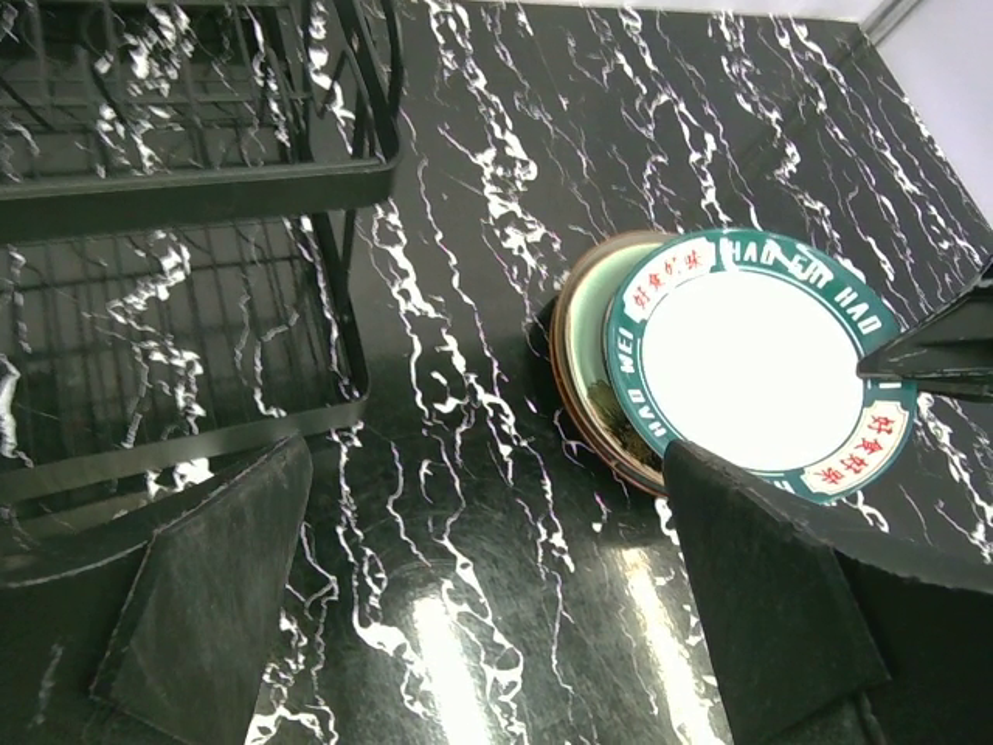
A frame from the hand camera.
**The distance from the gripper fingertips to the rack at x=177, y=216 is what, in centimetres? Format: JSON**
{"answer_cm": 10.6}

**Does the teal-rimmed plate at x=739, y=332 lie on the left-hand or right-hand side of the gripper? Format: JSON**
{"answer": "right"}

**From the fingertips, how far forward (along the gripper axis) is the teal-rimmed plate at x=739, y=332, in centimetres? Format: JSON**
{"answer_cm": 21.7}

